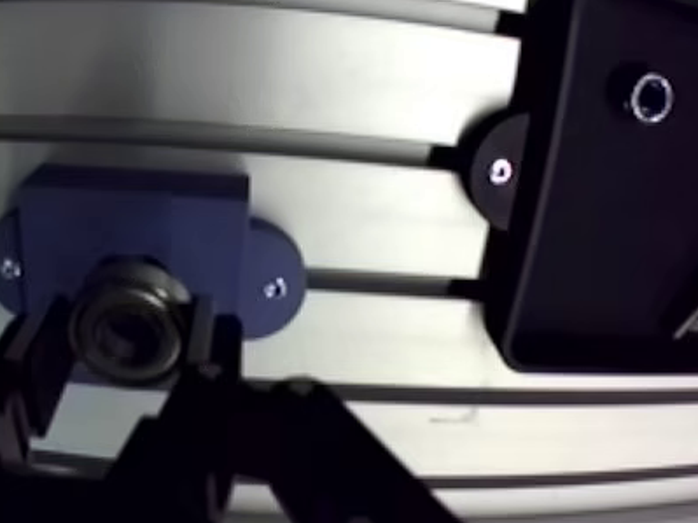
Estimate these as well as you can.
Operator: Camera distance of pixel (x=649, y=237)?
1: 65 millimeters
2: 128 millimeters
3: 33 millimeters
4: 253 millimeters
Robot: 4: 253 millimeters
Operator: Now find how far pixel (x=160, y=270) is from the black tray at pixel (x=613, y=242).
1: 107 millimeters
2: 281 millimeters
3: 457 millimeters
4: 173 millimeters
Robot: 4: 173 millimeters
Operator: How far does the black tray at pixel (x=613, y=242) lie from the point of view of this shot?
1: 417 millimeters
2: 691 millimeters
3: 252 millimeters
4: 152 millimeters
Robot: 3: 252 millimeters
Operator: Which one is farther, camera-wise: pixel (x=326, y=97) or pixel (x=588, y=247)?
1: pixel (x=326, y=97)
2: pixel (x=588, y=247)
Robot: 2: pixel (x=588, y=247)
